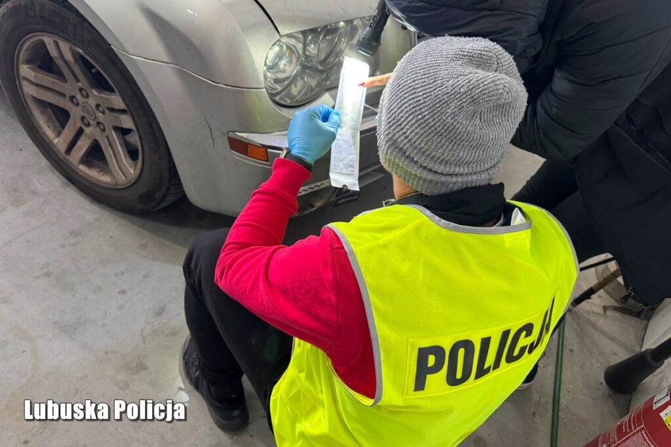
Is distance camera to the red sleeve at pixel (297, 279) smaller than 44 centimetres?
no
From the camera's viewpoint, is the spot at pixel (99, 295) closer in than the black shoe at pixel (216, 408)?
no
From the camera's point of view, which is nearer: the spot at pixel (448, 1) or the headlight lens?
the spot at pixel (448, 1)
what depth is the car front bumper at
around 136 centimetres
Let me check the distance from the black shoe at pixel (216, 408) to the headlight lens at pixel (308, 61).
around 86 centimetres
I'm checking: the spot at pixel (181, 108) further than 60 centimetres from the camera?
yes
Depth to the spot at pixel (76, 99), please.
around 160 centimetres
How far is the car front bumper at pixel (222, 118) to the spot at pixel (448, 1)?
around 62 centimetres
